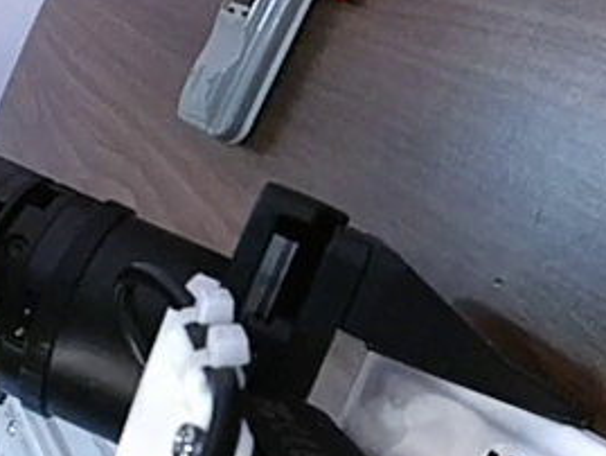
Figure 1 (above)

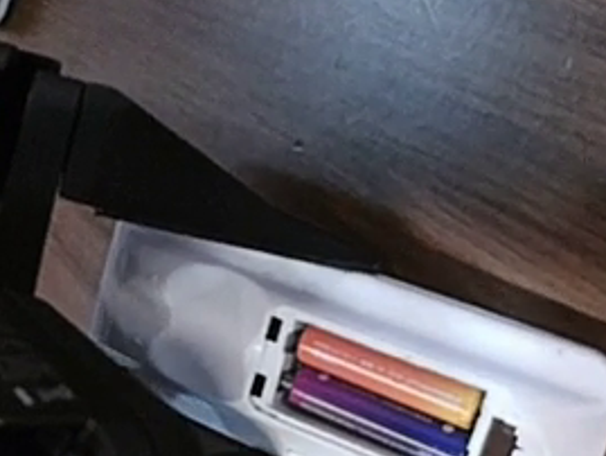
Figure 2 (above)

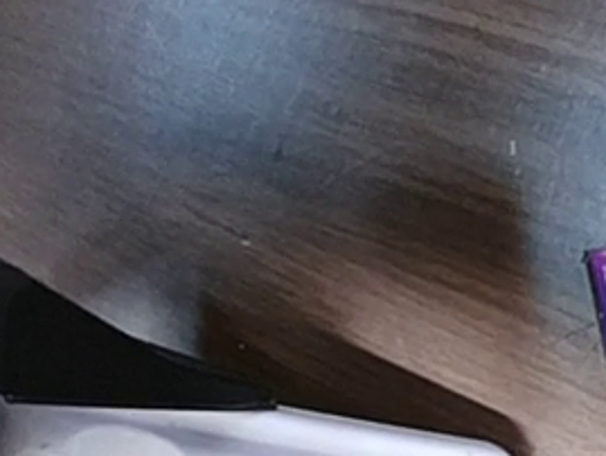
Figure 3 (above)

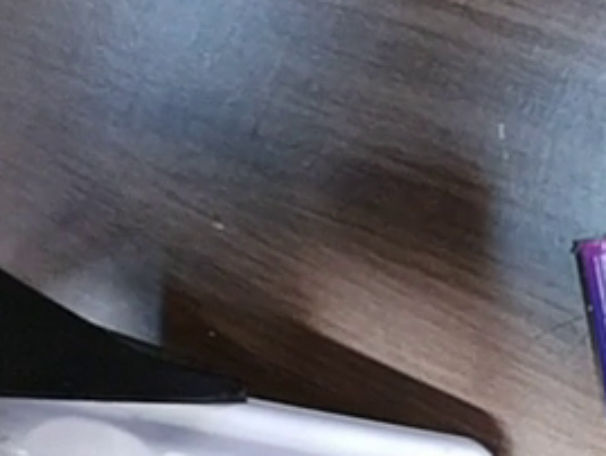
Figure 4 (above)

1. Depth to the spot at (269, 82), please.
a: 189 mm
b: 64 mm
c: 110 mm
a
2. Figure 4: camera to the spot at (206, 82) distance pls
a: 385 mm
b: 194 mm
b
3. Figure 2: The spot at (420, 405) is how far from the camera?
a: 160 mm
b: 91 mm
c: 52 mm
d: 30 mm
a
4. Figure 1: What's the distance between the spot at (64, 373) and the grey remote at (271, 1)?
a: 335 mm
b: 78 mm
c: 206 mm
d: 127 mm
c
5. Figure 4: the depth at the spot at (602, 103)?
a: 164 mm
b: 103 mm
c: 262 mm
a
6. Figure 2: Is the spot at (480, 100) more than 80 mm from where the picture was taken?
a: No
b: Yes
b
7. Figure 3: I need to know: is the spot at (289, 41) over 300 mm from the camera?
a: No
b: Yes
a
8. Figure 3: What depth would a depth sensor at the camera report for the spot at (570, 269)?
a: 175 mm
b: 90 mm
a
